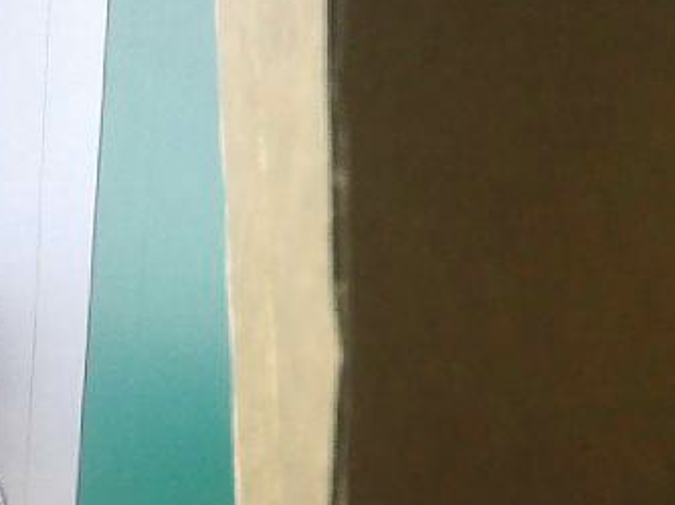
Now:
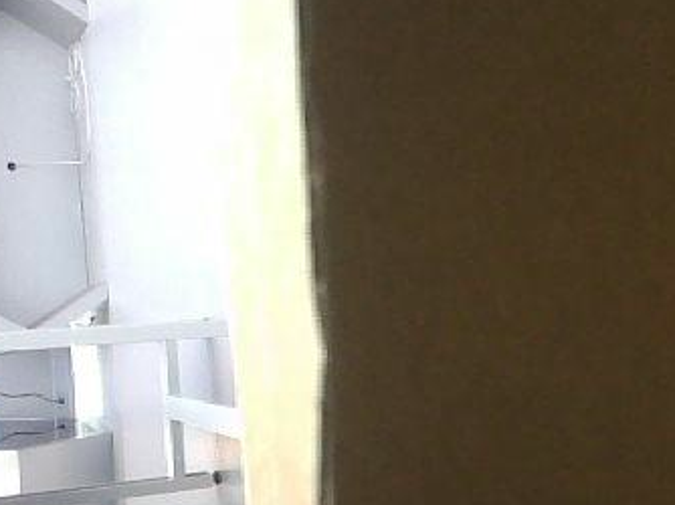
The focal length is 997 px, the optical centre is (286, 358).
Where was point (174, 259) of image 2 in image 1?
out of view
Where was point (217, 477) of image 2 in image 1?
out of view
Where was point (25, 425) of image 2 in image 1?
out of view
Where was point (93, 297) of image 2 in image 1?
out of view
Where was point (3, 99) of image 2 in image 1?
out of view
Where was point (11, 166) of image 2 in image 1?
out of view
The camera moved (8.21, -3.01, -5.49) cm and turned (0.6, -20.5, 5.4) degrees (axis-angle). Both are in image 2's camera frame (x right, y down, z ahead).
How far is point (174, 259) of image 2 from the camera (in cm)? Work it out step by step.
Match in image 1: out of view, so can't triangulate
Depth by eye ≈ 345.7 cm
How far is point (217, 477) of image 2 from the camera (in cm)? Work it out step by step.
Match in image 1: out of view, so can't triangulate
Depth by eye ≈ 334.9 cm
